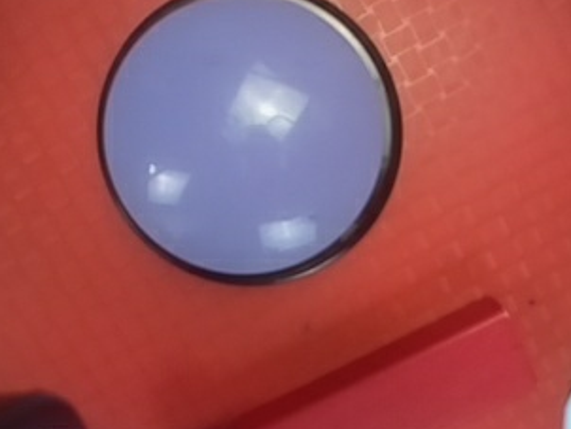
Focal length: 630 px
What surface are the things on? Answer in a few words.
An orange-red surface with a woven pattern
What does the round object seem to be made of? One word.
Plastic
Based on this photo, what's the distance between pixel (x=276, y=210) and the purple button at (x=252, y=129)? Measure in m. Round it.
0.02 m
Depth to pixel (x=464, y=378), please. Measure in m. Round it.
0.18 m
Tell which is farther away: pixel (x=148, y=288) or the purple button at (x=252, y=129).
pixel (x=148, y=288)
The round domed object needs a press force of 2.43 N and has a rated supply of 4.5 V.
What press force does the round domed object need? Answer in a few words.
2.43 N
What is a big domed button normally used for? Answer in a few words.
Being pressed to trigger something
